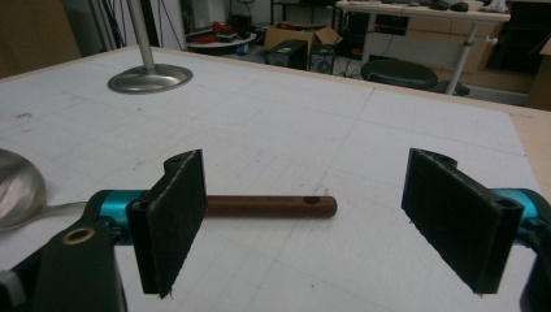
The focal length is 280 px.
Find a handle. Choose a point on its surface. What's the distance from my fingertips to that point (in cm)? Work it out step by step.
Where the fingertips would meet: pixel (297, 172), depth ≈ 11.2 cm
Handle: pixel (270, 207), depth ≈ 23.2 cm
Ahead = object depth − fingertip depth = 23.2 − 11.2 = 12.0 cm
Right of the fingertips ≈ -1.3 cm
Down from the fingertips ≈ 3.6 cm
Distance = √(ahead² + right² + down²) = √(12.0² + (-1.3)² + 3.6²) = 12.6 cm
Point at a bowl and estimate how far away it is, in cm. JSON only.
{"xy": [20, 189], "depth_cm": 24.3}
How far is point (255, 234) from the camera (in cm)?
22.6
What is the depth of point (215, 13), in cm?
327.9
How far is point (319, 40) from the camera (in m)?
2.55
